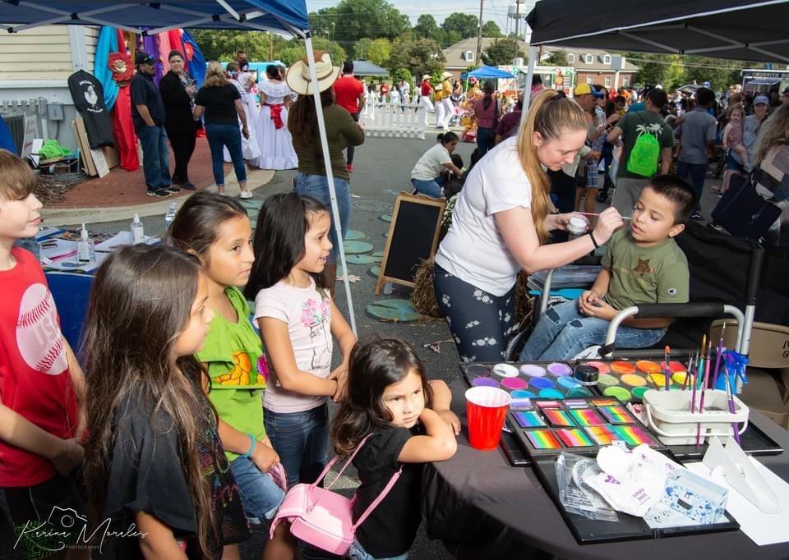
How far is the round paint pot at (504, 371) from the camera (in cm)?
214.8
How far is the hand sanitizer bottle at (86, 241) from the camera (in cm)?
382.6
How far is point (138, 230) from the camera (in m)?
4.133
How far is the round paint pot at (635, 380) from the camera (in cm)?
210.9
